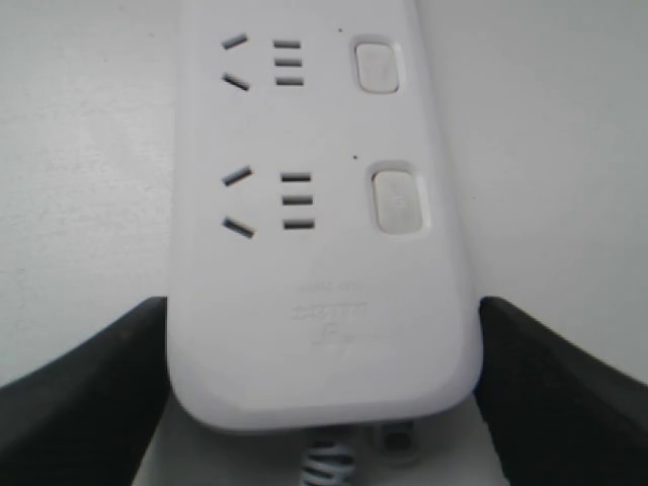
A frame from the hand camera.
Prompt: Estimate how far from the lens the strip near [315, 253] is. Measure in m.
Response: 0.119

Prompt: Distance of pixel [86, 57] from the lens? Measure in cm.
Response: 16.2

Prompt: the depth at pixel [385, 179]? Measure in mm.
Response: 129

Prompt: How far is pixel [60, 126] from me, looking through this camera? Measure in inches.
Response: 6.0

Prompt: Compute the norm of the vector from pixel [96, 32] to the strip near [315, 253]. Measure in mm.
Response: 111

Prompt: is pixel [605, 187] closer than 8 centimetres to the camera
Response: nope

